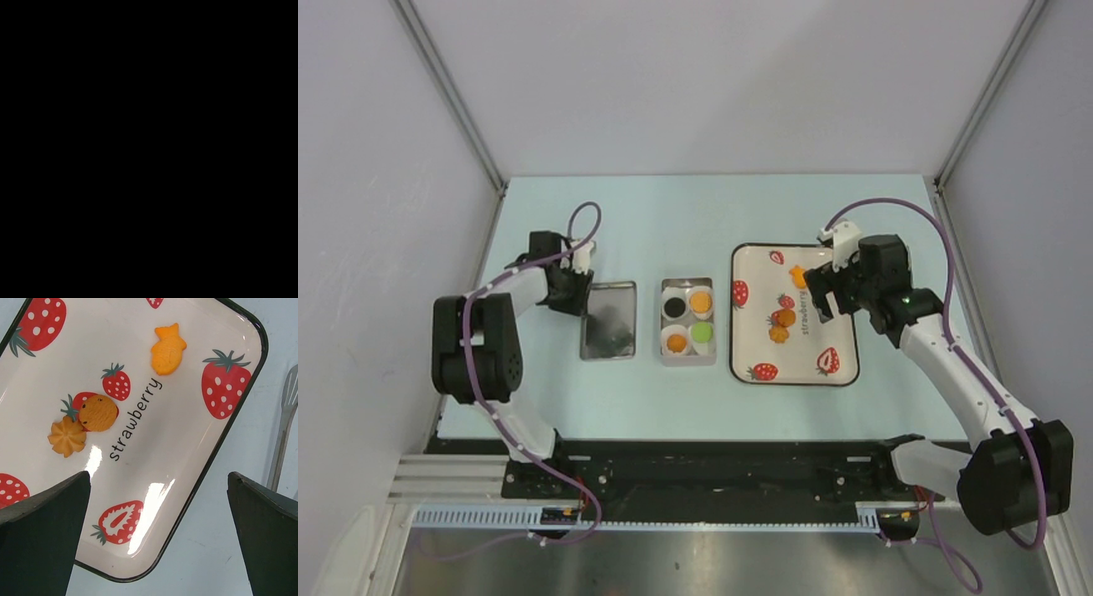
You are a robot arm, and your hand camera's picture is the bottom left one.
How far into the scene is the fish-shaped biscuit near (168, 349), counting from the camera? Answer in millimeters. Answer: 278 mm
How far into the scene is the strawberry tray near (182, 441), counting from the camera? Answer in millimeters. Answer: 296 mm
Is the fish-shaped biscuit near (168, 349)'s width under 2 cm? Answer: nope
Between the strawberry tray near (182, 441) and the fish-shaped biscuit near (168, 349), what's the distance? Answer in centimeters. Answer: 10.8 cm
